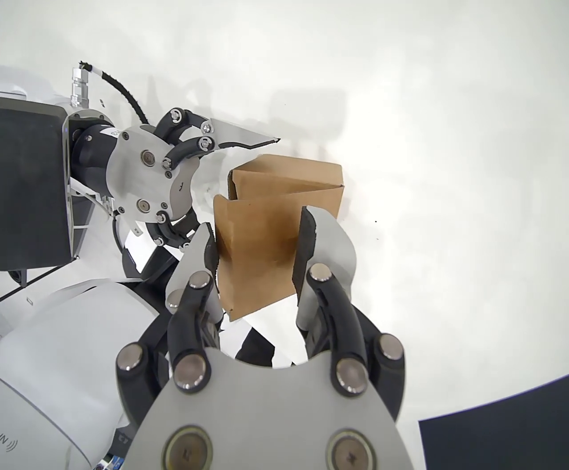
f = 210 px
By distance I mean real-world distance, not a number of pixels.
Measured point to point, point (x=448, y=214) and point (x=207, y=455) are 10 in apart.
From the viewpoint of this photo, point (x=61, y=33) is 9 in away.
The estimated depth of point (x=370, y=99) from the camera is 7 in.
